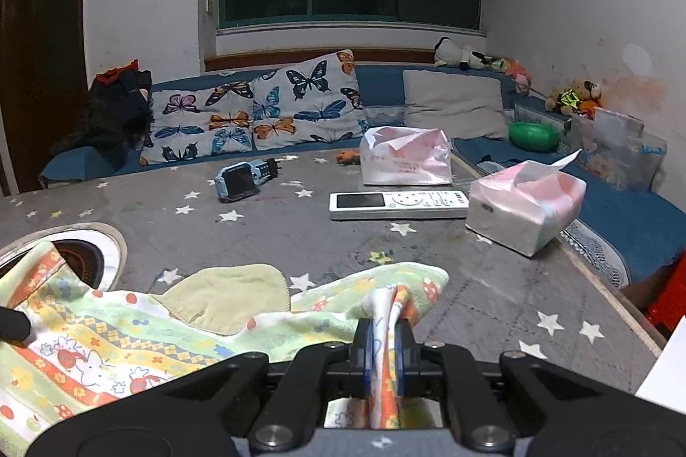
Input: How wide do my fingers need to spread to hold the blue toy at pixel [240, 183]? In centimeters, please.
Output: 4.4 cm
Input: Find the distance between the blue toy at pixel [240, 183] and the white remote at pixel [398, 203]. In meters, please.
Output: roughly 0.200 m
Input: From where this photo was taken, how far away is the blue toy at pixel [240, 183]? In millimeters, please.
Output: I'd say 434 mm.
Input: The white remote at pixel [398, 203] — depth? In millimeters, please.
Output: Roughly 404 mm.
